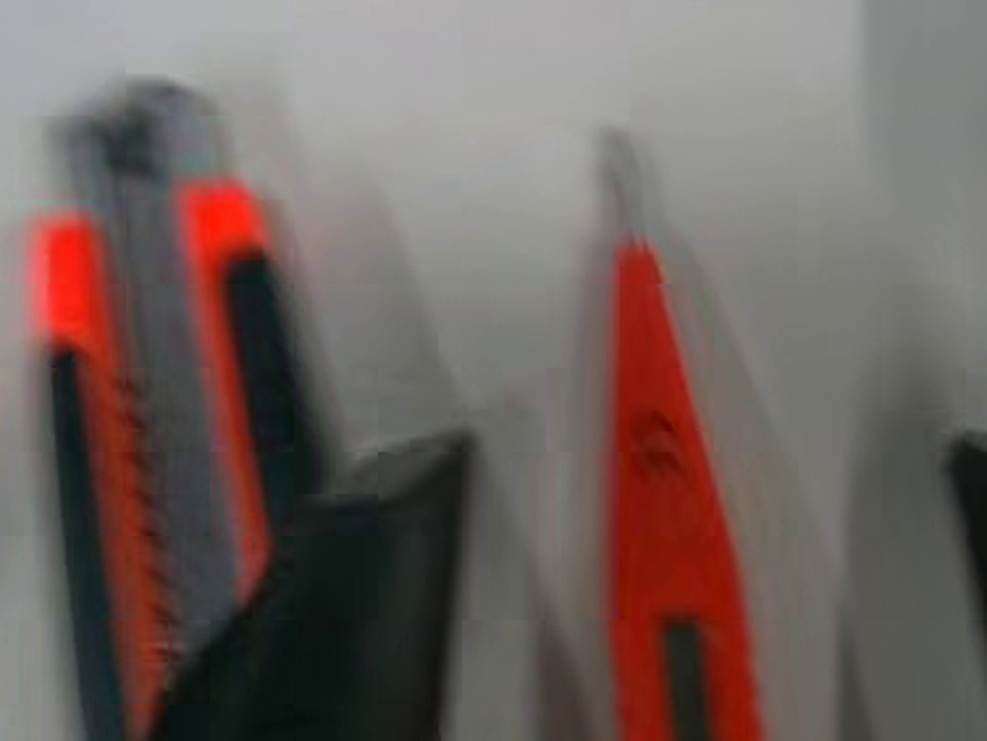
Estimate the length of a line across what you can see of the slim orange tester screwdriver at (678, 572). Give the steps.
Physical span ≈ 1.4 cm
Opposite edges: (610, 580), (735, 567)
Span in pixels = sqrt((735 - 610)^2 + (580 - 567)^2) = 126 px
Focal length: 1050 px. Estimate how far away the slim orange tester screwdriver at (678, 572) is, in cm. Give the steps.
Distance from the camera = focal length * physical span / span in pixels = 1050 * 1.4 / 126 = 11.7 cm
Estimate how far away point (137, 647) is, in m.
0.11
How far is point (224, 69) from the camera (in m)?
0.14
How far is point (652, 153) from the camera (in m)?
0.14
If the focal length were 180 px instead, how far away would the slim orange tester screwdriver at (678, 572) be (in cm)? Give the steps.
Distance from the camera = focal length * physical span / span in pixels = 180 * 1.4 / 126 = 2.0 cm
